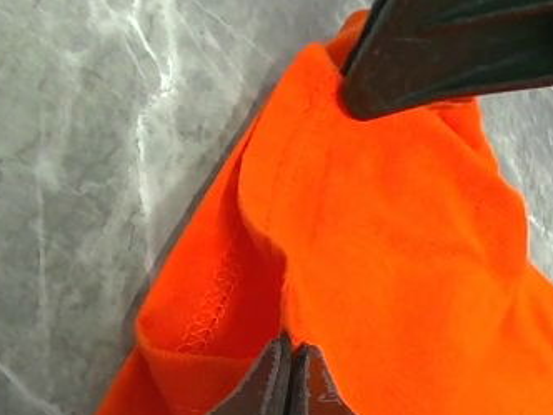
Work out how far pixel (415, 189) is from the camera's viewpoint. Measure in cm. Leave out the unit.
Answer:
24.2
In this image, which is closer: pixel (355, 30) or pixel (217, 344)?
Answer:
pixel (217, 344)
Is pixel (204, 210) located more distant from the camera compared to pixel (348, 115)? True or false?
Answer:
False
